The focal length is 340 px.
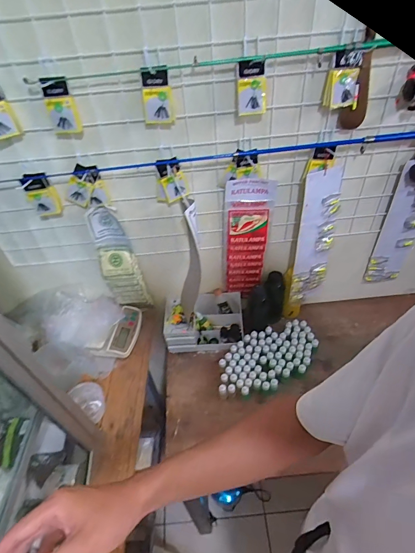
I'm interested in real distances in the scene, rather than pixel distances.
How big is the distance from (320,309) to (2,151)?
93.4cm

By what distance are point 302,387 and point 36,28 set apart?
0.954m

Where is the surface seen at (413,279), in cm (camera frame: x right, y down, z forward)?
(63.1, 0.9, 105.8)

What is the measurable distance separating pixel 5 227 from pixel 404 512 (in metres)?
0.908

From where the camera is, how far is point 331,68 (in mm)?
596

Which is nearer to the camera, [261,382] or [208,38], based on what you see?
[208,38]

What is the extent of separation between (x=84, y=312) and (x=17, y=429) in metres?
0.341

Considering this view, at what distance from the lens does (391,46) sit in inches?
22.03

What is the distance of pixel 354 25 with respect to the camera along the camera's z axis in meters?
0.530

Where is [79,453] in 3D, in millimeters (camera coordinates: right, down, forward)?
(-267, 367, 716)

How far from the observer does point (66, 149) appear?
27.75 inches

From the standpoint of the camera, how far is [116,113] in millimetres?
665

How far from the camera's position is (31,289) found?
0.971m

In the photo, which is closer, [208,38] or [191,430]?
[208,38]

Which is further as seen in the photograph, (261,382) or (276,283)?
(276,283)

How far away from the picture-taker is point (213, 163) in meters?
0.730

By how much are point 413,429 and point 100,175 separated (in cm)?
68.6

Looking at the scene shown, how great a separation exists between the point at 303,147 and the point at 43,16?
0.505 meters

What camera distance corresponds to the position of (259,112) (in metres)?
0.651

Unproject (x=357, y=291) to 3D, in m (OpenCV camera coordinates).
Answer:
(0.472, 0.048, 1.083)

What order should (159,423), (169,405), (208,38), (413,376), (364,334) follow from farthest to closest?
1. (159,423)
2. (364,334)
3. (169,405)
4. (208,38)
5. (413,376)

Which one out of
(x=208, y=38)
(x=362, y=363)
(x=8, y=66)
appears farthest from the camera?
(x=208, y=38)

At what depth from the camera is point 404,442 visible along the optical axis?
306 mm
